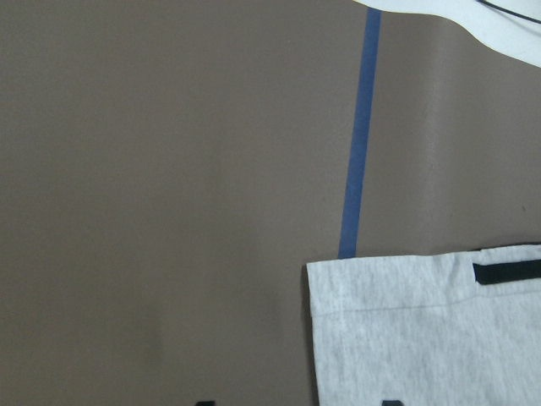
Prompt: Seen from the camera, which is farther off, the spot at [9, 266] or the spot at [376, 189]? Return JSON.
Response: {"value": "spot at [376, 189]"}

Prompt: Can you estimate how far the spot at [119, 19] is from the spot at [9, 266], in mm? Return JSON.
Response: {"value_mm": 145}

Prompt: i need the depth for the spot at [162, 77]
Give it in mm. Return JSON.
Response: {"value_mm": 222}

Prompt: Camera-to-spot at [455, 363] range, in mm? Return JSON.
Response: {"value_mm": 221}

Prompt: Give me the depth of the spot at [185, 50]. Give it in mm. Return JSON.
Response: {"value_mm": 229}

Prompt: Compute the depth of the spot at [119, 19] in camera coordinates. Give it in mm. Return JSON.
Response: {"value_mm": 224}

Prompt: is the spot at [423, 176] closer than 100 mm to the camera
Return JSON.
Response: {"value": false}

